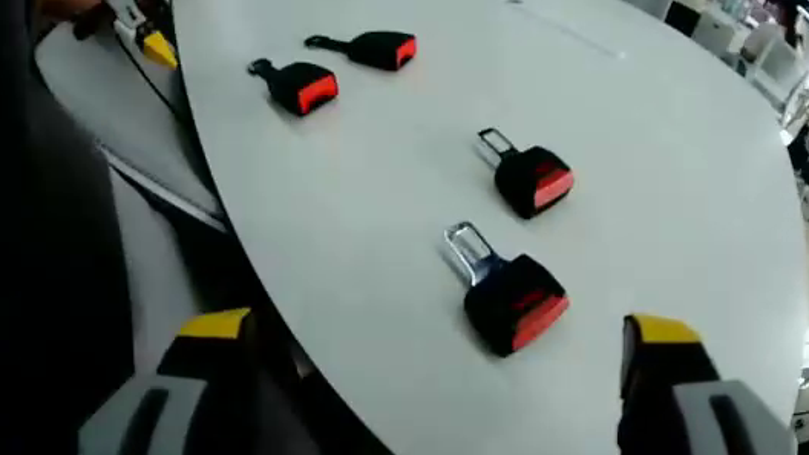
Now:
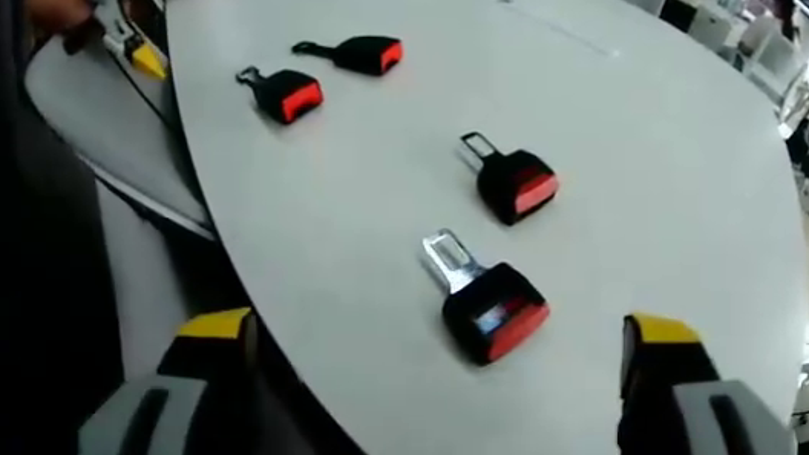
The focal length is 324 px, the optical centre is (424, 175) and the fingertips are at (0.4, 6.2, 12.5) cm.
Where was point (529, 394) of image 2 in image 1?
[548, 385]
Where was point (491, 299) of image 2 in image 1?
[513, 290]
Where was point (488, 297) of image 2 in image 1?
[510, 289]
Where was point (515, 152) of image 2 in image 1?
[531, 148]
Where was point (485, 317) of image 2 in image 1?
[508, 308]
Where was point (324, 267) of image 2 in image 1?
[342, 260]
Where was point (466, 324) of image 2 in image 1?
[488, 315]
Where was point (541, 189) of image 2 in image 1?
[557, 184]
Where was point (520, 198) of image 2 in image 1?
[538, 192]
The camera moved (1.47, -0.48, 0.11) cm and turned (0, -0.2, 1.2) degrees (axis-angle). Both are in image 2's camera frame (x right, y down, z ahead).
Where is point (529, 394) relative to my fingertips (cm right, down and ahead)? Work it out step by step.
In image 1: (548, 385)
Lens distortion: too large to triangulate
Depth by eye ≈ 15.1 cm
Right of the camera ≈ 6.2 cm
Down from the camera ≈ 12.9 cm
From the fingertips = (right, down, depth) - fingertips = (6.2, 12.9, 15.1) - (0.4, 6.2, 12.5) = (5.8, 6.7, 2.6) cm
Between the fingers? no
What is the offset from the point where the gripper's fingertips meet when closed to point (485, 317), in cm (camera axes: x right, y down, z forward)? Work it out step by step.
In image 1: (508, 308)
Lens distortion: too large to triangulate
Depth by eye ≈ 16.0 cm
Right of the camera ≈ 3.3 cm
Down from the camera ≈ 7.7 cm
From the fingertips = (right, down, depth) - fingertips = (3.3, 7.7, 16.0) - (0.4, 6.2, 12.5) = (2.9, 1.5, 3.5) cm
Between the fingers? no
